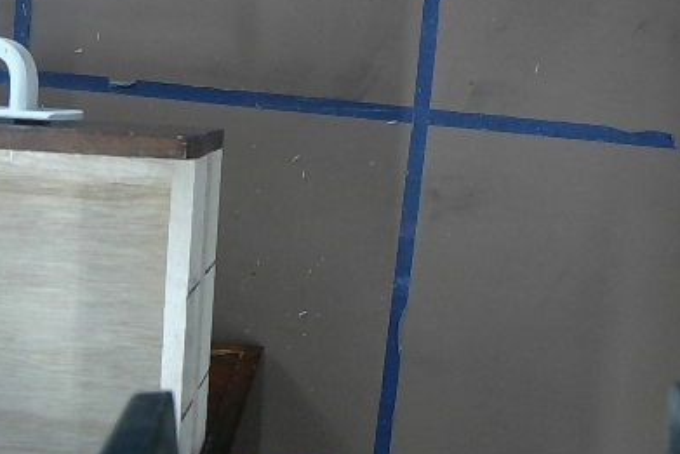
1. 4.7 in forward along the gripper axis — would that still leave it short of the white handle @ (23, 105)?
yes
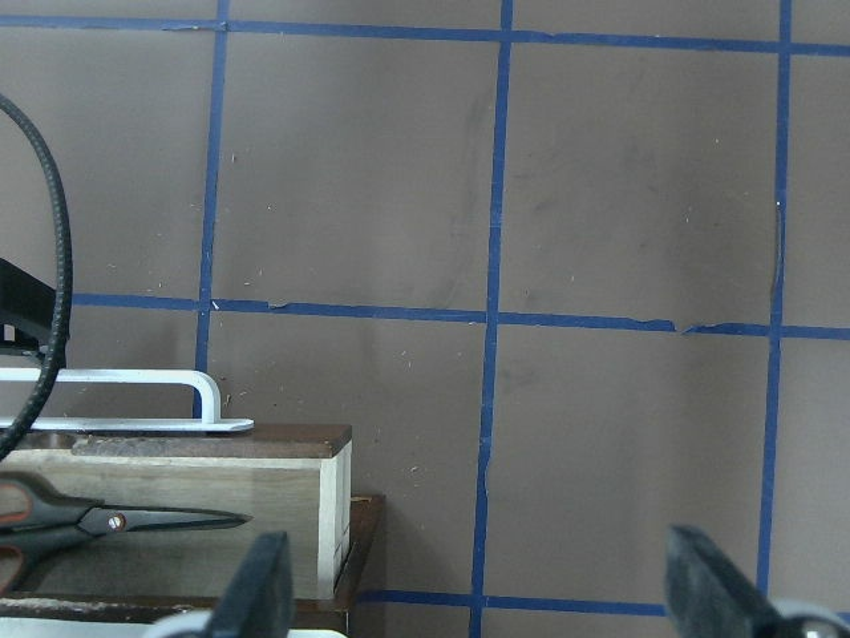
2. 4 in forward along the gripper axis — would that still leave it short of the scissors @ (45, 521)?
yes
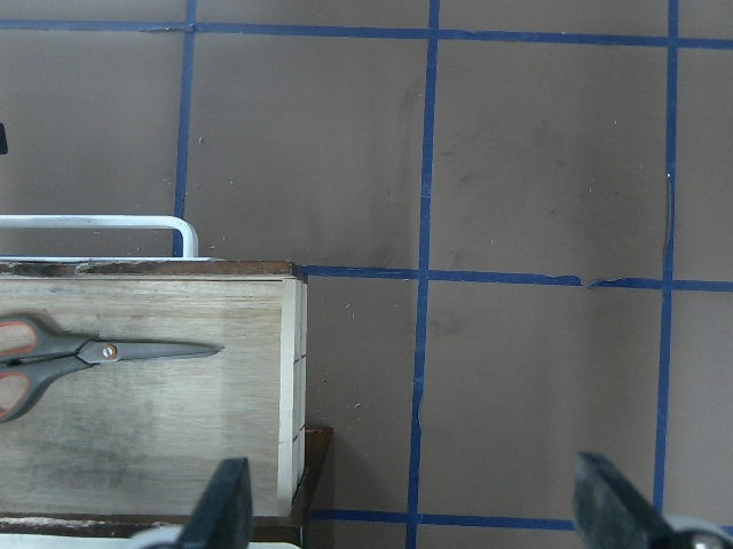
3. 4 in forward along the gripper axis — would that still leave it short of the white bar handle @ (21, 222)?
yes
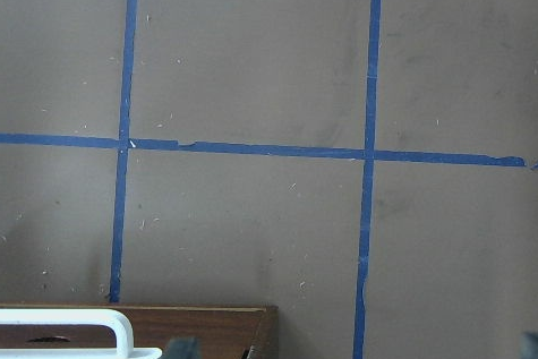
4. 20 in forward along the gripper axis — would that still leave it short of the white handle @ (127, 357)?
no
